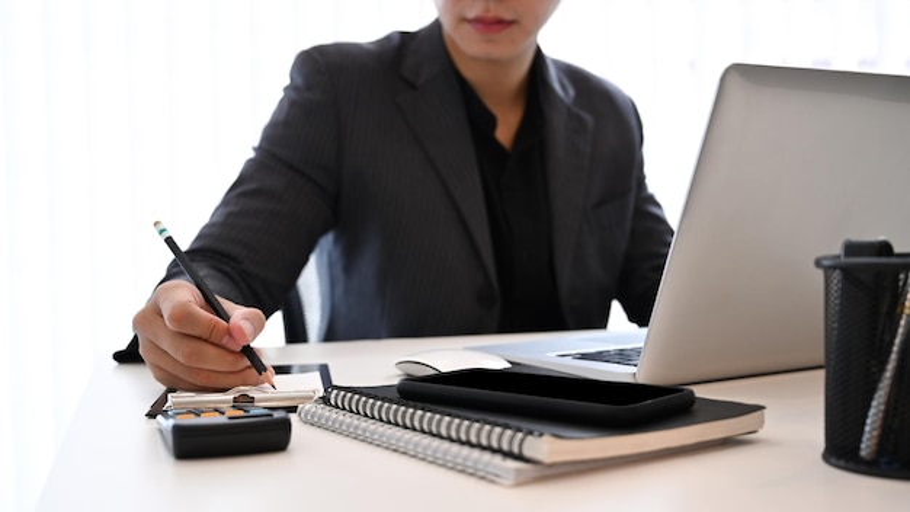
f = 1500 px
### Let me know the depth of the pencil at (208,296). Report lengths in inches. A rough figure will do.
46in

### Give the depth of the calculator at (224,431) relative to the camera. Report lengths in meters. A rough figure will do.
0.92m

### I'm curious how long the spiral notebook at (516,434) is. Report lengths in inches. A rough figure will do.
11in

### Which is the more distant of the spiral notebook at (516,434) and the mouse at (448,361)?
the mouse

